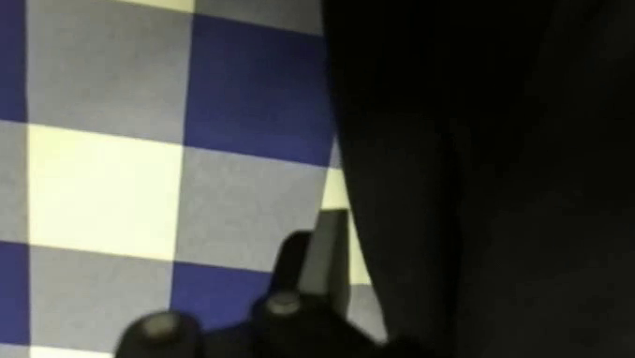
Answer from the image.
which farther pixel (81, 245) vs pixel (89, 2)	pixel (81, 245)
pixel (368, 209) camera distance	7.8 inches
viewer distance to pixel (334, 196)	8.8 inches
